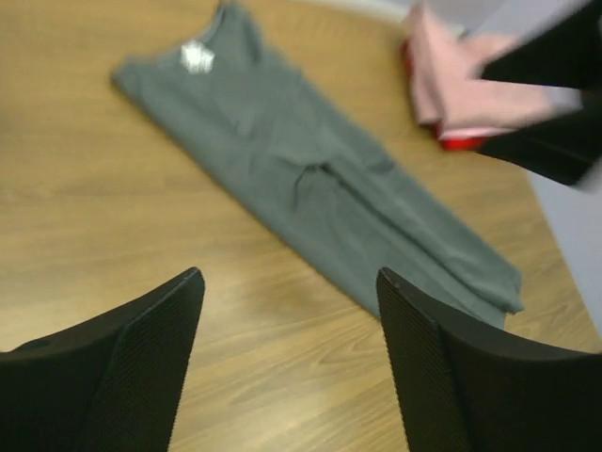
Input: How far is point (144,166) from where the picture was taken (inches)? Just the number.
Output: 13.8
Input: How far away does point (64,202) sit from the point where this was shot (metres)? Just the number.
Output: 0.308
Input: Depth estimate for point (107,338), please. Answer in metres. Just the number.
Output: 0.080
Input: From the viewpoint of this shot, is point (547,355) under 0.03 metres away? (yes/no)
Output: no
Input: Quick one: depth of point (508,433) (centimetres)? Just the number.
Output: 5.9
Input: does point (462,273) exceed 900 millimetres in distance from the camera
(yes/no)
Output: no
